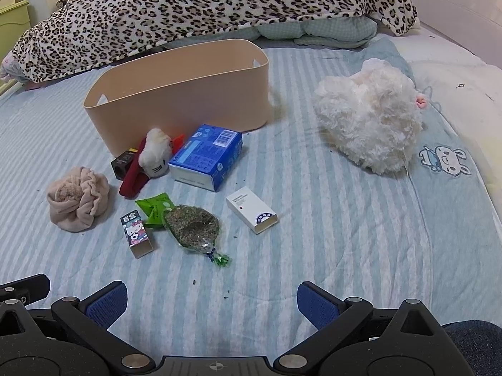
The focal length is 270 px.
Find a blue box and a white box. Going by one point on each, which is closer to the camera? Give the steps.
Blue box: pixel (207, 157), depth ≈ 33.5 cm
White box: pixel (251, 213), depth ≈ 29.6 cm
Depths: 29.6 < 33.5
Closer: white box
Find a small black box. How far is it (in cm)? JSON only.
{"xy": [123, 164], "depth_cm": 36.7}
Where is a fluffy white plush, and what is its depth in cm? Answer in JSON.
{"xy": [371, 118], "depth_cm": 28.3}
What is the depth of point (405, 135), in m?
0.261
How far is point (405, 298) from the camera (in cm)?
22.4
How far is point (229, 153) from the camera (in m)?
0.346
